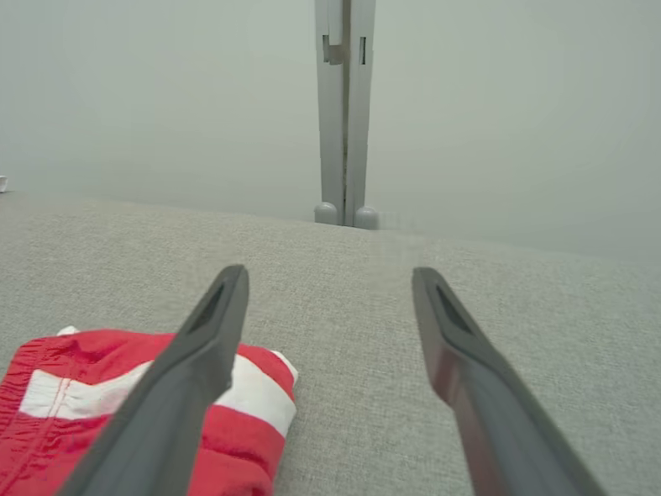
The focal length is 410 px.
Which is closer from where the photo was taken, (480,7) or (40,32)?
(480,7)

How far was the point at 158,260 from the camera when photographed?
1.156 feet

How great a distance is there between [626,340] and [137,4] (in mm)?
722

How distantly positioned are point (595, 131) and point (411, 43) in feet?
0.90

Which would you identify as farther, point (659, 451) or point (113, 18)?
point (113, 18)

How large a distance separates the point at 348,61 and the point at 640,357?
1.619 ft

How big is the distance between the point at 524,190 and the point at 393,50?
28.2 centimetres

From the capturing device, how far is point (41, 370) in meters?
0.19

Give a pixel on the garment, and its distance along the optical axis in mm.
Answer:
(39, 464), 156 mm

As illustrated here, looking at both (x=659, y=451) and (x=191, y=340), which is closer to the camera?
(x=191, y=340)

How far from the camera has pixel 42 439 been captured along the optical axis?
0.17 m

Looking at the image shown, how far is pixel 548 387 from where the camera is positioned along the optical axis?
0.25 m

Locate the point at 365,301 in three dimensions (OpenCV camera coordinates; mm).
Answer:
(26, 40, 307)

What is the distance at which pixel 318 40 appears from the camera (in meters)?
0.58

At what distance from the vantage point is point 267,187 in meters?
0.72

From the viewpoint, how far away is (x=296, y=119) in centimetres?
64.5

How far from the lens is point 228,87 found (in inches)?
25.19

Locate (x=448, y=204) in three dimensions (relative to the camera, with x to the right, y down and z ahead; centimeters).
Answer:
(18.8, -6.8, 66.7)
